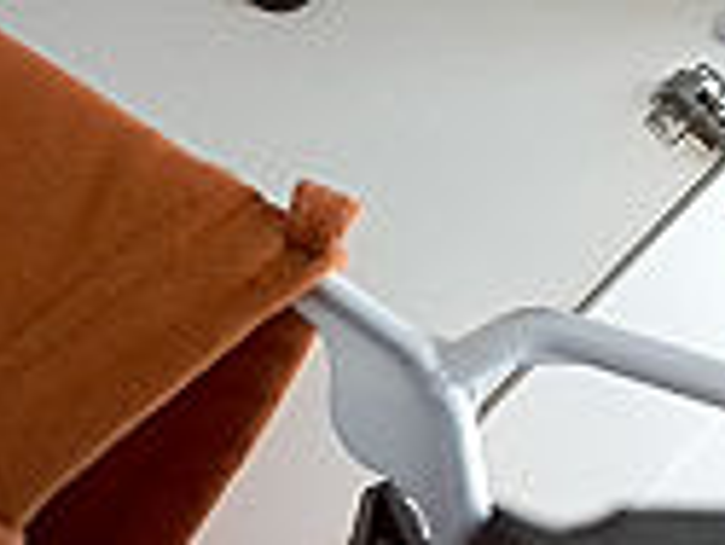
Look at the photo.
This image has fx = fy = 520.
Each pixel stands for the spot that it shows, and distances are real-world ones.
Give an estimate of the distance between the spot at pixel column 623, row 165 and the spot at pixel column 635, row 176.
Around 9 mm, point to point.
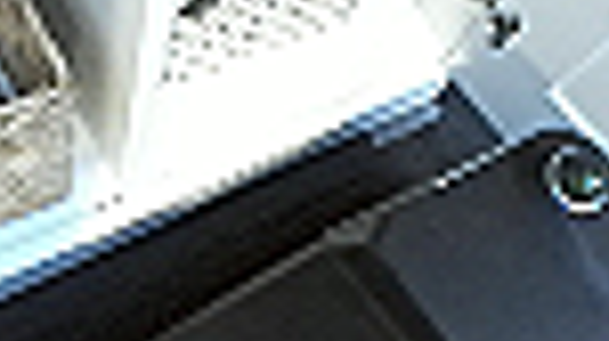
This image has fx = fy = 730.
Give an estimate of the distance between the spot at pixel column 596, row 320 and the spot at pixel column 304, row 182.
Around 376 mm, point to point.
